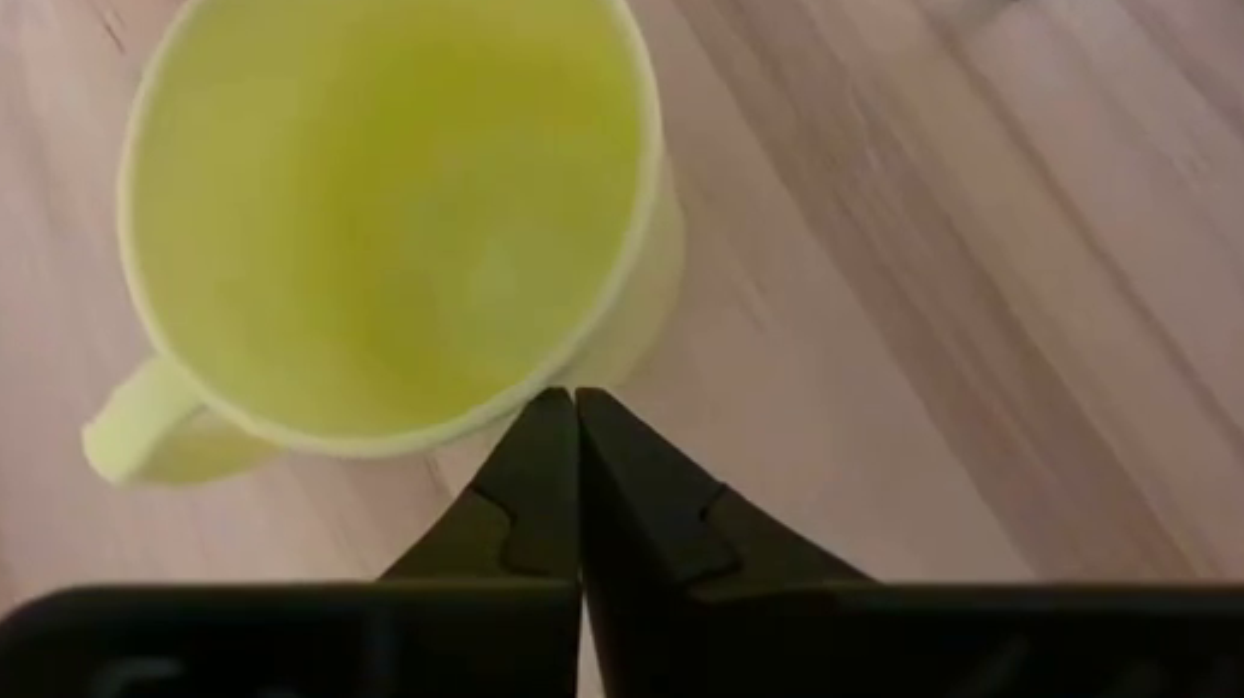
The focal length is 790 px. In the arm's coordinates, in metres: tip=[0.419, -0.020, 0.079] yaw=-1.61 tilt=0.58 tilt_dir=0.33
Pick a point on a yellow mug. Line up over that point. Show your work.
Yellow mug: at (400, 215)
Going straight down, the gripper lands at: (634, 426)
Offset right in the picture ≈ -0.048 m
Offset up in the picture ≈ 0.047 m
Picture right, in the arm's axes = (cos(yaw), sin(yaw)) = (cos(-1.61), sin(-1.61)) = (-0.039, -0.999)
Picture up, in the arm's axes = (-sin(yaw), cos(yaw)) = (0.999, -0.039)
Move = offset right × picture right + offset up × picture up = -0.048 × (-0.039, -0.999) + 0.047 × (0.999, -0.039) = (0.049, 0.046) m
New position = tip + move = (0.419, -0.020) + (0.049, 0.046) = (0.468, 0.026) m
Distance to move = √(0.049² + 0.046²) = 0.067 m
Lined up before the move (within 0.02 m)? 0.067 ≥ 0.02, so no
